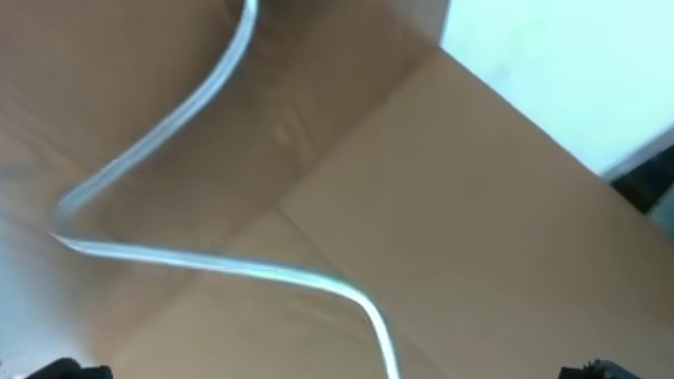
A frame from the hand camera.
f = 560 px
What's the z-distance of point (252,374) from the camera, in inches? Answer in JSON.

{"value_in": 35.2}

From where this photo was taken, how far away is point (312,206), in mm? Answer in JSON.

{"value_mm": 952}

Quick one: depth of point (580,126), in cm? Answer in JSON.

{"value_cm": 85.1}

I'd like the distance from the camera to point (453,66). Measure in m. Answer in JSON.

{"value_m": 0.998}

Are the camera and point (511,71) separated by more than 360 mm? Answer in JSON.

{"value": true}

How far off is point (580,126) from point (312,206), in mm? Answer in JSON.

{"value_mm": 444}

